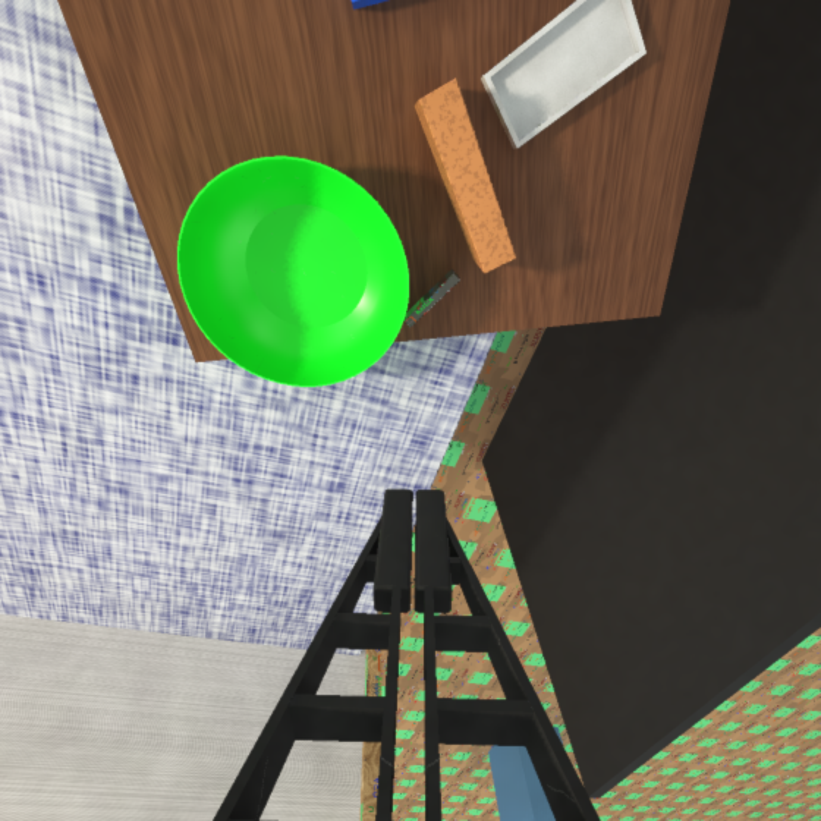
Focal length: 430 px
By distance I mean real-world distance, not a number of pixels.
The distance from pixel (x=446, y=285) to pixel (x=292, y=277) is 13 cm.
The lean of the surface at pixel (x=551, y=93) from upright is 90°.
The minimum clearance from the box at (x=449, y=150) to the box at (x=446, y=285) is 2 cm.
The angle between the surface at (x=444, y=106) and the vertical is 90°.
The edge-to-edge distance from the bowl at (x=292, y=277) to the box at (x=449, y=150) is 5 cm.
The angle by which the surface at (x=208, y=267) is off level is 54°.
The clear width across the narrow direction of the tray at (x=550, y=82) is 5 cm.
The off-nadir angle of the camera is 31°.
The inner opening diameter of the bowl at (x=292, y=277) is 17 cm.
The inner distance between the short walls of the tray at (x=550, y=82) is 9 cm.
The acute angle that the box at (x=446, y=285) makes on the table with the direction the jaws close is 45°.
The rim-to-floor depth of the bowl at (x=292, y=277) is 5 cm.
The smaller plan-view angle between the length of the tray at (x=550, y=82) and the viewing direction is 61°.
